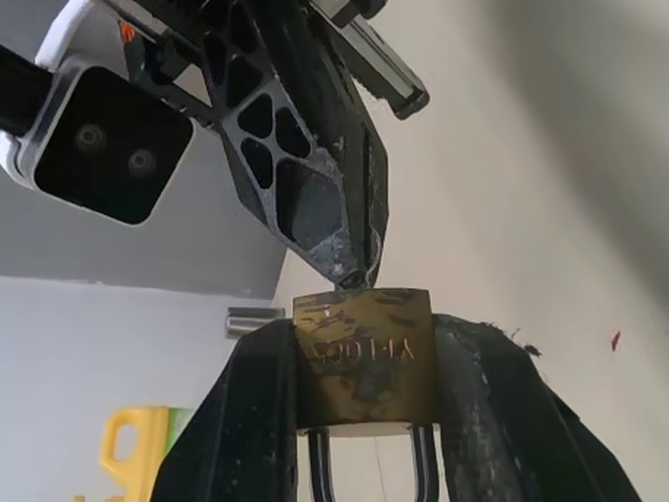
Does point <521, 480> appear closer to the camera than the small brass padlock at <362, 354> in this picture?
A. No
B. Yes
B

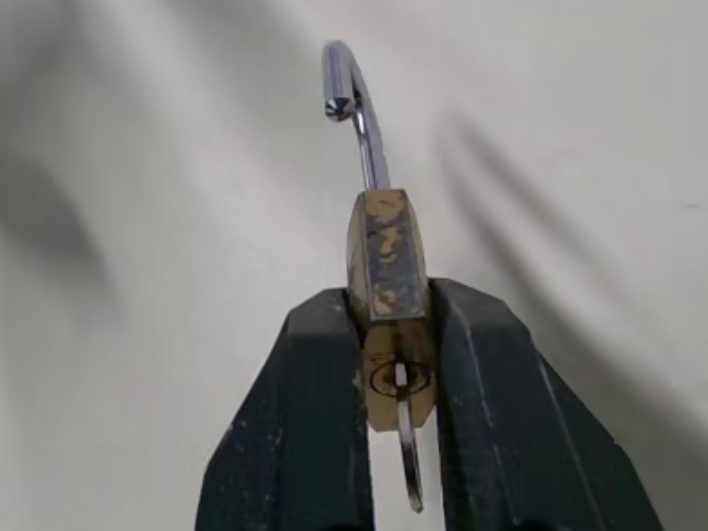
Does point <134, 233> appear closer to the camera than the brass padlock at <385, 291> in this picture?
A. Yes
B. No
B

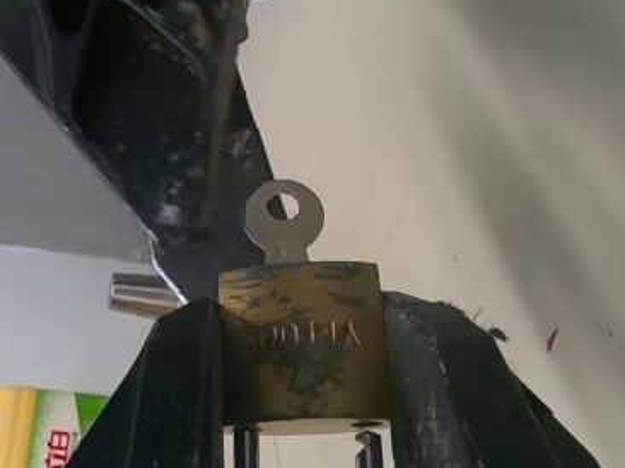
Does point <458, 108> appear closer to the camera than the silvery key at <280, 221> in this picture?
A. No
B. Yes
A

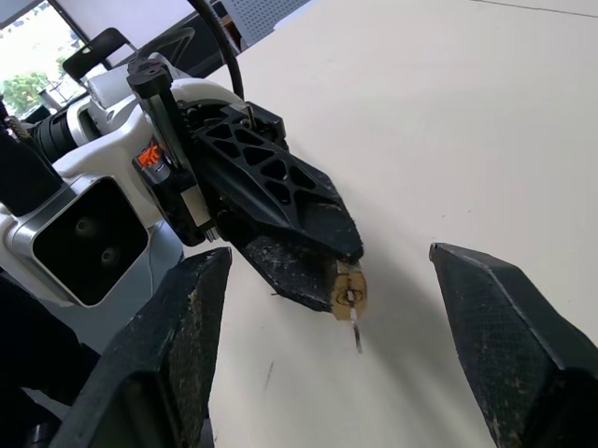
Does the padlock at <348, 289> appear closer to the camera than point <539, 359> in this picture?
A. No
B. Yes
A

